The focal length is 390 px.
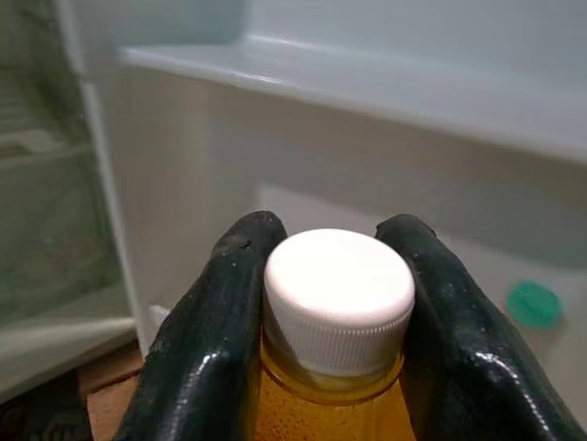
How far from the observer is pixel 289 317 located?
6.5 cm

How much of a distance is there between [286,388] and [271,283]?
20 millimetres

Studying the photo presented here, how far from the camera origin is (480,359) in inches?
2.25

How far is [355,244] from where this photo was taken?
7.8cm

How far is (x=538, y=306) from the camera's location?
22.4 cm

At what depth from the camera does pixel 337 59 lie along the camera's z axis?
210mm

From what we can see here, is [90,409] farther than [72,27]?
Yes

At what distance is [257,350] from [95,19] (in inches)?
8.12

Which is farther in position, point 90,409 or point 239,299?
point 90,409

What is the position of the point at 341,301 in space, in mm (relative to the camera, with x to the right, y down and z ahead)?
(8, 13, 64)

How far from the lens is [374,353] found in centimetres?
6.5

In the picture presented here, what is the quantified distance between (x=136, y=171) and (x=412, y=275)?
225 mm

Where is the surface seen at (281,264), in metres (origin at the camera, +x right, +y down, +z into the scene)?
(-0.002, 0.008, 0.071)

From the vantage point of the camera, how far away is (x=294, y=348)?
0.07 meters

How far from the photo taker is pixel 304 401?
0.233ft

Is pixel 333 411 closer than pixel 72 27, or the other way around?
pixel 333 411
